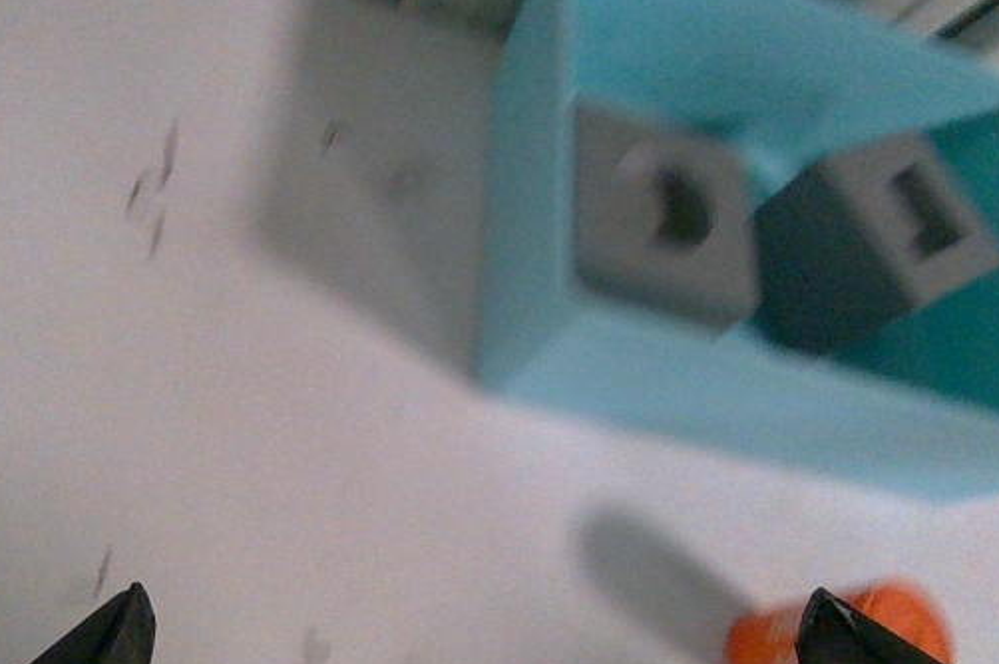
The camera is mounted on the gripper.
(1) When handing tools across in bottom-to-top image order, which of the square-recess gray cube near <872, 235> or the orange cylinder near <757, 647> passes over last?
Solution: the square-recess gray cube
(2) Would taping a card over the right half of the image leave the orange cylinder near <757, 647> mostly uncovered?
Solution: no
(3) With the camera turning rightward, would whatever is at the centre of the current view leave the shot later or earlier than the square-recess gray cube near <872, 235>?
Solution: earlier
